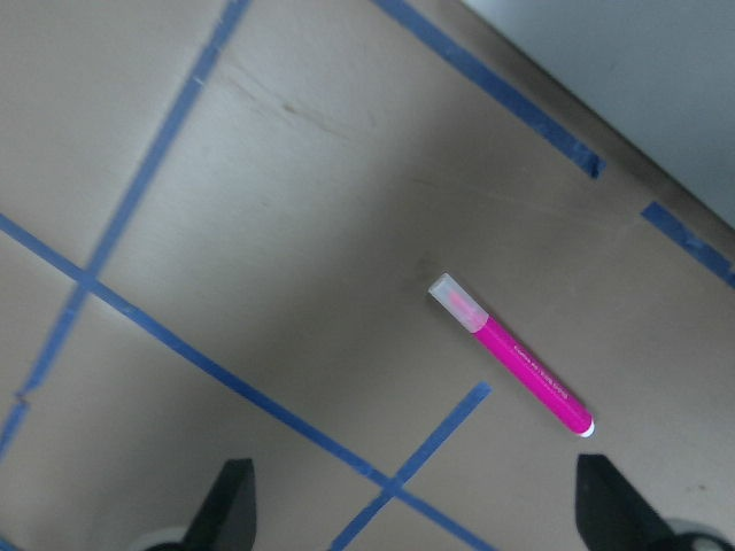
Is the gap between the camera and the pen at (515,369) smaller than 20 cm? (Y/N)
N
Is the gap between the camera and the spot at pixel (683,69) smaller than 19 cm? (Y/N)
N
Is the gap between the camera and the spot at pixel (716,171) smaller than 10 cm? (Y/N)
N
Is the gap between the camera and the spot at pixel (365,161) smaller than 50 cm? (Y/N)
Y
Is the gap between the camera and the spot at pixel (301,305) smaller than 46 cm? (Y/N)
Y
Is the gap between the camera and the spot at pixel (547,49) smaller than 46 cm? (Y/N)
Y
